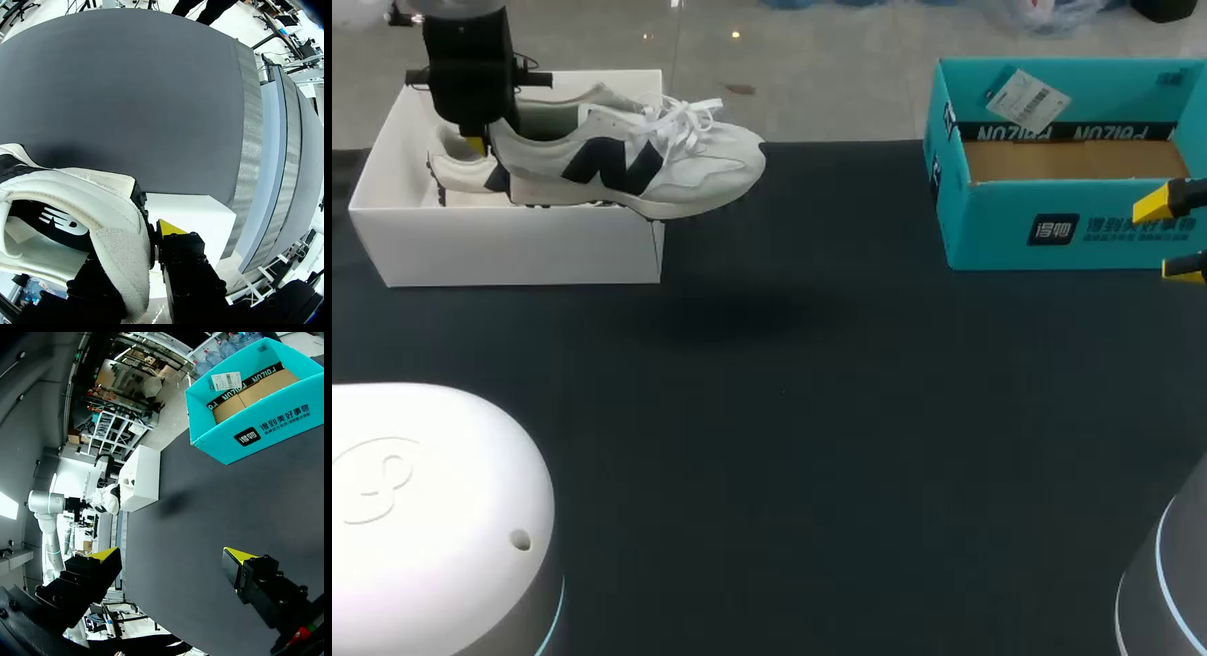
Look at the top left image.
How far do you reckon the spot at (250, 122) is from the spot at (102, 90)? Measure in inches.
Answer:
19.7 inches
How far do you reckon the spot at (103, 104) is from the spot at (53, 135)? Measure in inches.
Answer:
6.6 inches
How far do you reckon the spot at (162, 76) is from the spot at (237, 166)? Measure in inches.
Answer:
14.6 inches
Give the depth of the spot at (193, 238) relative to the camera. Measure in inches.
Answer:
3.4 inches
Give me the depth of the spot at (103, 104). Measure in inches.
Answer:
13.0 inches
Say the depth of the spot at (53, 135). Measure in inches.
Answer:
12.1 inches
